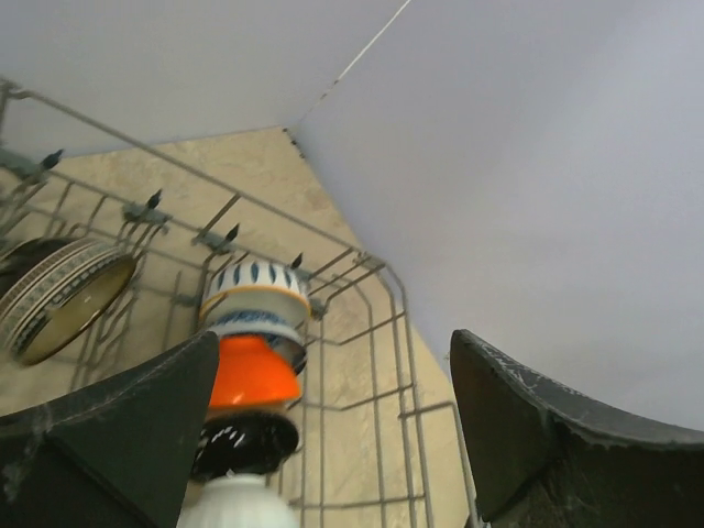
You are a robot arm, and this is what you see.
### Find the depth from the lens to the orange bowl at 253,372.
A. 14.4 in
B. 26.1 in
A

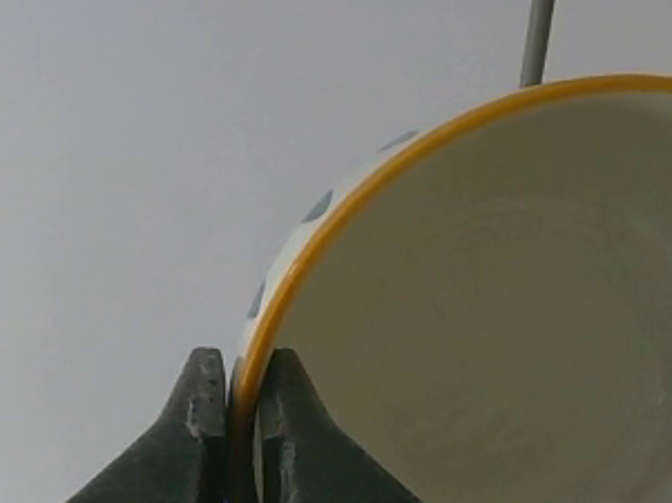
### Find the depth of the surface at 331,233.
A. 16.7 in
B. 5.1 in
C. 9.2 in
B

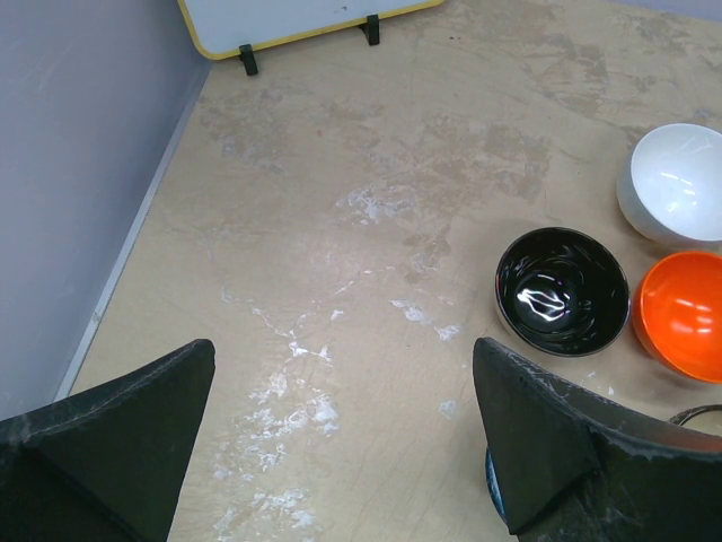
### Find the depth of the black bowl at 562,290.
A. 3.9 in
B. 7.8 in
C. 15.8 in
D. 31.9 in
C

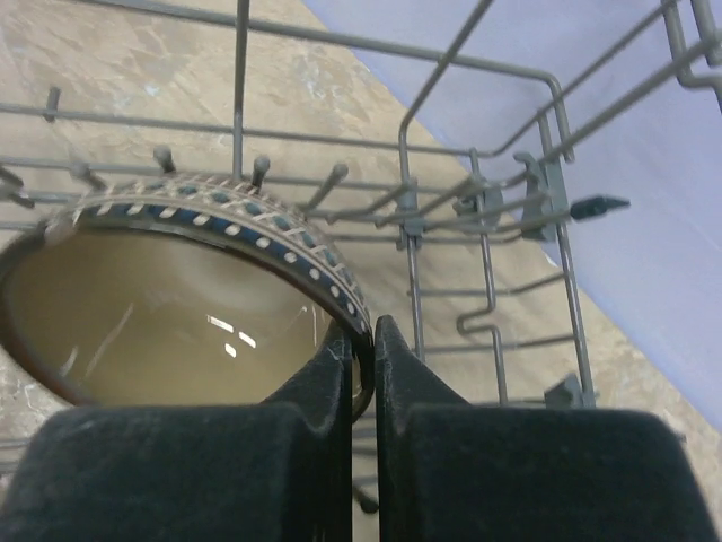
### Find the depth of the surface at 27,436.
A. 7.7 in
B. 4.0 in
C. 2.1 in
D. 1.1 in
A

